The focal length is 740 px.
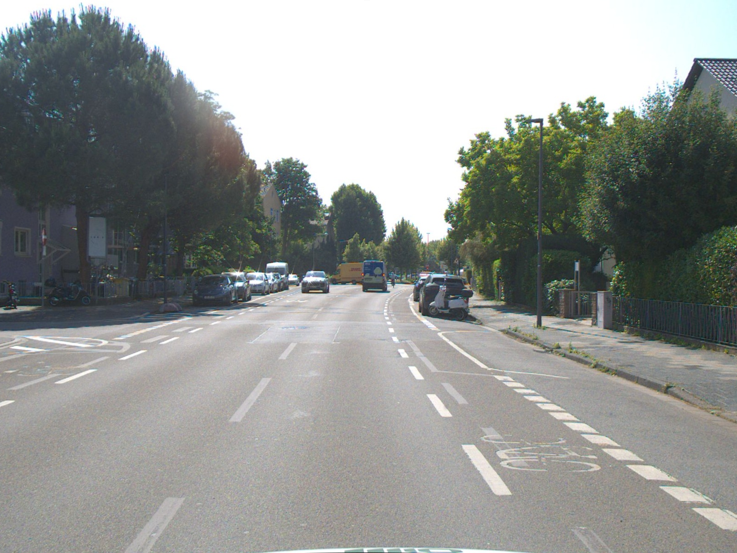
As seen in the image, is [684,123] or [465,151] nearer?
[684,123]

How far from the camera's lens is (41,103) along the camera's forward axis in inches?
1145

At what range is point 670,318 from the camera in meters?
17.9

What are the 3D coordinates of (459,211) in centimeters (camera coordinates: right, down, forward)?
(499, -339, 4098)

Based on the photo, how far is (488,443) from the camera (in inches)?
263

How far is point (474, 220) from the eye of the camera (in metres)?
38.5

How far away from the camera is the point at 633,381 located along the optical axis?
11.6 m

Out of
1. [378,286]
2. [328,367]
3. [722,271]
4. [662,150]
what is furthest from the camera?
[378,286]

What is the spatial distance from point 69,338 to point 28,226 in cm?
2430

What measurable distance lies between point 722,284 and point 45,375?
13.2m

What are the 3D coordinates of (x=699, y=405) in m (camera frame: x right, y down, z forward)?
(4.20, 1.56, 9.47)

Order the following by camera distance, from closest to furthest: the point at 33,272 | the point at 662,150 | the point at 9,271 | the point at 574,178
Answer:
the point at 662,150 → the point at 574,178 → the point at 9,271 → the point at 33,272

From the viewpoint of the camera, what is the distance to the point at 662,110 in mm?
19533

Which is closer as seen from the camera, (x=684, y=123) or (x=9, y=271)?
(x=684, y=123)

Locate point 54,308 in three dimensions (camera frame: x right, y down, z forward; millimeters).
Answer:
(-12411, 1219, 29313)

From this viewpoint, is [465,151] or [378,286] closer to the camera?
[465,151]

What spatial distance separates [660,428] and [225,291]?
30.1 m

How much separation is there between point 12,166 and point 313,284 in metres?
32.4

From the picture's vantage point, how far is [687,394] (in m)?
10.2

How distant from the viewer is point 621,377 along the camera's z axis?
12.0 m

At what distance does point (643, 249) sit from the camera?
20144 millimetres

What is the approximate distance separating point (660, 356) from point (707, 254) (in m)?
3.70

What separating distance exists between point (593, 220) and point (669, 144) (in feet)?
10.1
